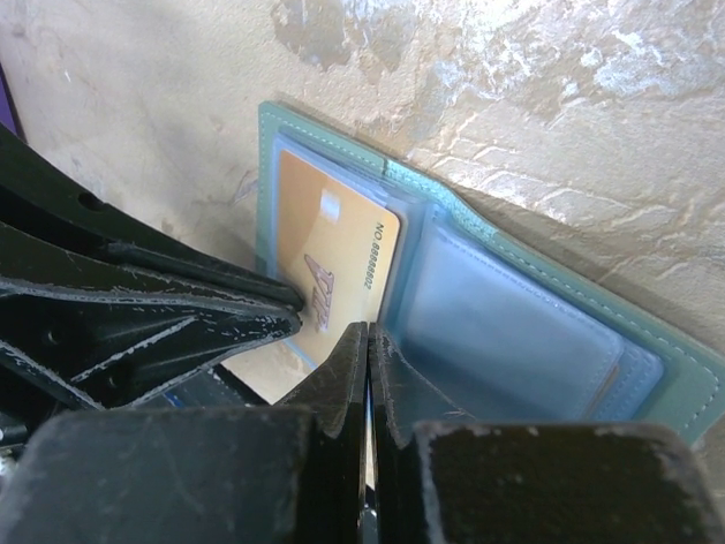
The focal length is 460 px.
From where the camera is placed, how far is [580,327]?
110mm

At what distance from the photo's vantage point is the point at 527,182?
4.43 inches

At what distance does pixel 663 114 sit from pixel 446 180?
0.177 feet

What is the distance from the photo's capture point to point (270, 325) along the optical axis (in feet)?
0.553

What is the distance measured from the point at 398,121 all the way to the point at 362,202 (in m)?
0.026

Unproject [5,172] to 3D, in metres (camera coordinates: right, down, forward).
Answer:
(-0.108, -0.030, 0.139)

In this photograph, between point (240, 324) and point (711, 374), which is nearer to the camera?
point (711, 374)

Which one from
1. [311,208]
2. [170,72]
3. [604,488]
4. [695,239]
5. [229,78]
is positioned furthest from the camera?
[170,72]

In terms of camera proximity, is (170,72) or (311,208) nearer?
(311,208)

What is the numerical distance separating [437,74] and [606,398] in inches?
3.70

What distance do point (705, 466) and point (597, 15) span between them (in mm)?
105

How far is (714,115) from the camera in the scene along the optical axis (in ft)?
0.276

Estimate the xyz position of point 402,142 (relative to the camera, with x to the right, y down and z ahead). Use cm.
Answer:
(1.2, -3.8, 13.5)

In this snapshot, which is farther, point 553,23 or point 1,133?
point 1,133

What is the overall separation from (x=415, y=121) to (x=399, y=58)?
0.018 metres

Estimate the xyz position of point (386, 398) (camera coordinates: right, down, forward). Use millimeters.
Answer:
(5, 24, 85)

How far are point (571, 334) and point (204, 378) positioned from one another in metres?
0.242

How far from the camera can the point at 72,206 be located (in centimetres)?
14.9

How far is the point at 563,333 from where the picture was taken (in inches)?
4.45

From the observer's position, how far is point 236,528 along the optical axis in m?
0.029

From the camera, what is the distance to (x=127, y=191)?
0.287 meters

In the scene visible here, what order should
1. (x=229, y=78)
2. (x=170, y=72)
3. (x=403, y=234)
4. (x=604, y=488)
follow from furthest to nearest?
(x=170, y=72), (x=229, y=78), (x=403, y=234), (x=604, y=488)

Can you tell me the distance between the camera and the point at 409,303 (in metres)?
0.145
